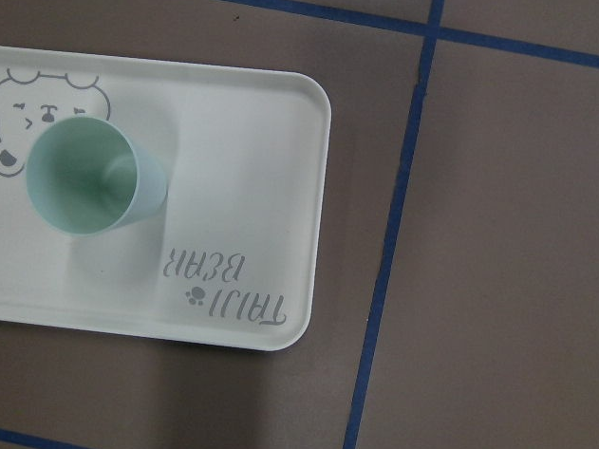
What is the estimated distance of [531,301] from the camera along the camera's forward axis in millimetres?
355

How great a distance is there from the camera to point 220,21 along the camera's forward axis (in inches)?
14.19

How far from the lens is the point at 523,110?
35.4 centimetres

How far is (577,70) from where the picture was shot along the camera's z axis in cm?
35.3

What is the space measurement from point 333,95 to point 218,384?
0.839 ft

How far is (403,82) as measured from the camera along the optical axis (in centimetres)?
35.7

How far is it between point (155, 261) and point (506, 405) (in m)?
0.310

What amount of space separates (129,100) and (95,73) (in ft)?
0.118

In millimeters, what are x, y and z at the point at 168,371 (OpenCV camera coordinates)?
(-108, 122, 363)

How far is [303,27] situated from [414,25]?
0.296 ft

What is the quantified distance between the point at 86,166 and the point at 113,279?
9.4cm

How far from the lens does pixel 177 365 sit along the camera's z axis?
0.363 m

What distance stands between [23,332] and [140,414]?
0.119 m

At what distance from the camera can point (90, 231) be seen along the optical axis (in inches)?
12.09

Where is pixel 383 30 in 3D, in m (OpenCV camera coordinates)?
(0.068, -0.158, 0.357)

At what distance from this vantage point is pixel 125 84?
0.361 metres

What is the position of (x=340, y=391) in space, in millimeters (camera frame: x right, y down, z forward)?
(33, 137, 359)

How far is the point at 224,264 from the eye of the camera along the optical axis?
0.361 metres
